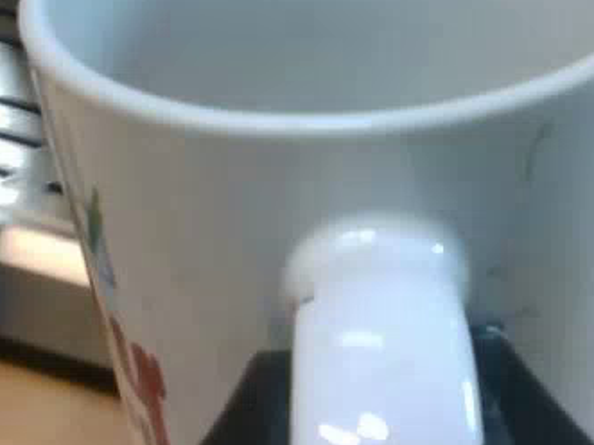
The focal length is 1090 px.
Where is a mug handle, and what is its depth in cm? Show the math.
Location: (384, 384)
Opposite edges: (292, 408), (478, 396)
Span in pixels = sqrt((478 - 292)^2 + (408 - 396)^2) = 186 px
Actual span: about 1.6 cm
Depth = focal length * actual span / span in pixels = 1090 * 1.6 / 186 = 9.4 cm
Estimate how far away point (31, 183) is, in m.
0.341
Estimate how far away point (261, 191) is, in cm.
11.1
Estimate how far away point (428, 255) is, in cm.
11.4
